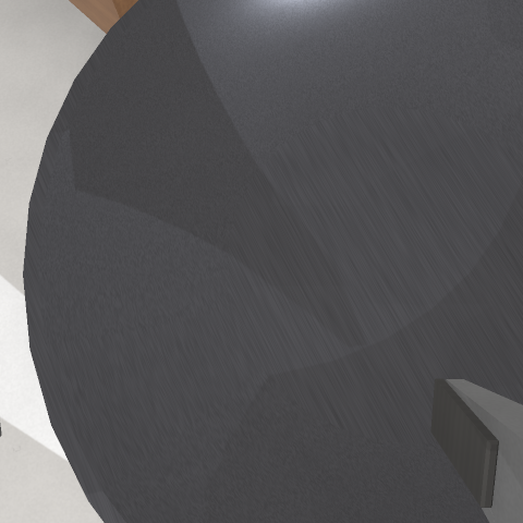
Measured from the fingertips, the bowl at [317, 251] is 5 cm away.
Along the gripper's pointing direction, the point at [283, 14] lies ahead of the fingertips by 4 cm.
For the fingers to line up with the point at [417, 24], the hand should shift 6 cm right.
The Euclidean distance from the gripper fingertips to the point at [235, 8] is 10 cm.
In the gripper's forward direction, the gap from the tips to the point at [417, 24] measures 5 cm.
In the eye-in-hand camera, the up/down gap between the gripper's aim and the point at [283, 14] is 10 cm up.
